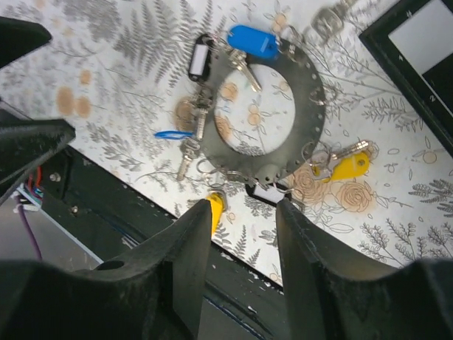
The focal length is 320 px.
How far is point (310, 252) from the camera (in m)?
0.083
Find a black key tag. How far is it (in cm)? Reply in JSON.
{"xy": [199, 69], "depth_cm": 32.0}
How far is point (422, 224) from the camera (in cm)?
24.8
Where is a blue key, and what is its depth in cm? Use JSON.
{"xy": [256, 42], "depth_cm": 28.1}
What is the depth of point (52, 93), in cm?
45.4
